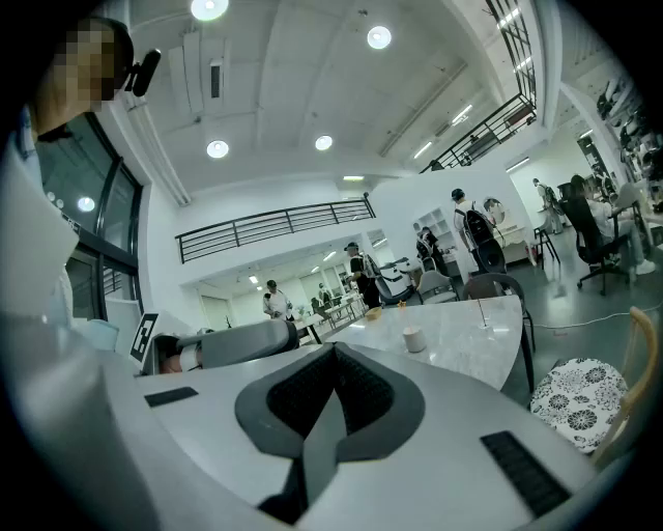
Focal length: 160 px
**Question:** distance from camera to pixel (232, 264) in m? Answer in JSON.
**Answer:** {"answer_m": 3.46}

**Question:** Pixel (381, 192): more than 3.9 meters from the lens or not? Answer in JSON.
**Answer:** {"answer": true}

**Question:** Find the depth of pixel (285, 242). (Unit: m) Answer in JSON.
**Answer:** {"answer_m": 4.08}

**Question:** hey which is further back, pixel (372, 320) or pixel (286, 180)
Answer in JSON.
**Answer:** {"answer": "pixel (286, 180)"}

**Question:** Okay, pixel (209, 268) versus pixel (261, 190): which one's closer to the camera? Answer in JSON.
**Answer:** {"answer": "pixel (209, 268)"}

